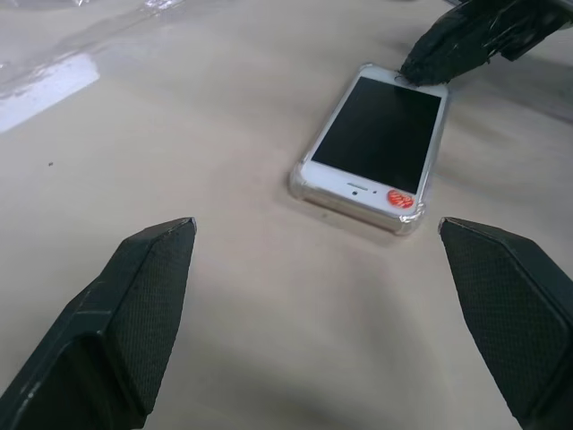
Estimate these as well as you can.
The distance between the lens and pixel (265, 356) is 10.2 centimeters.
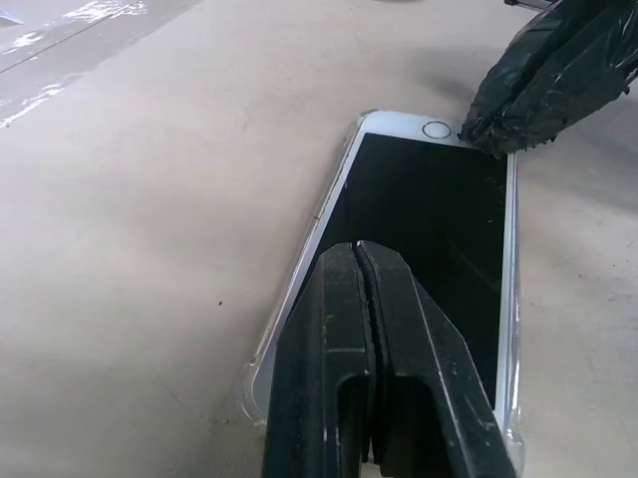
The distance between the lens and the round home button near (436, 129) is 15.5 centimeters.
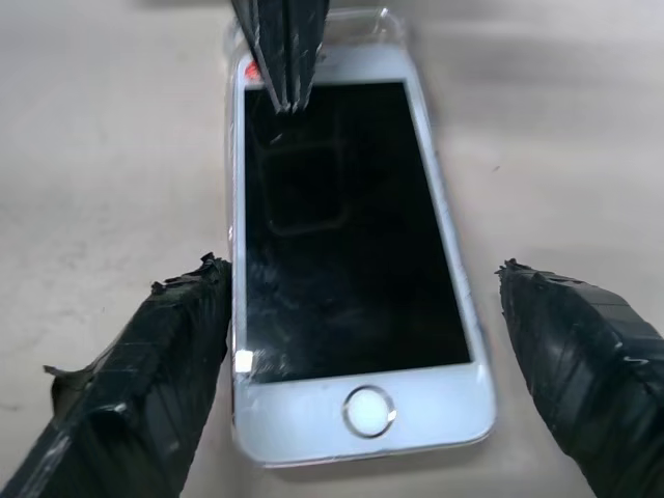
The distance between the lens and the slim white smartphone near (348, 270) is 9.9 centimeters.
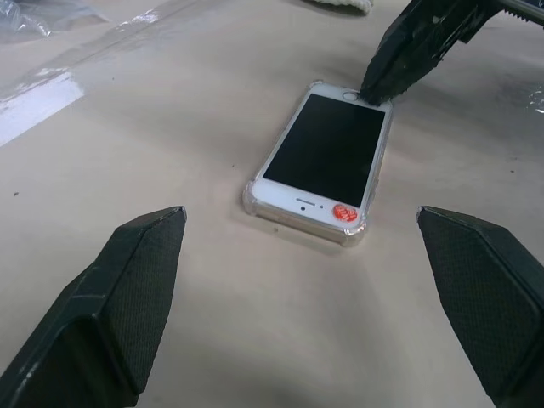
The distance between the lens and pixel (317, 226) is 14.3 centimeters.
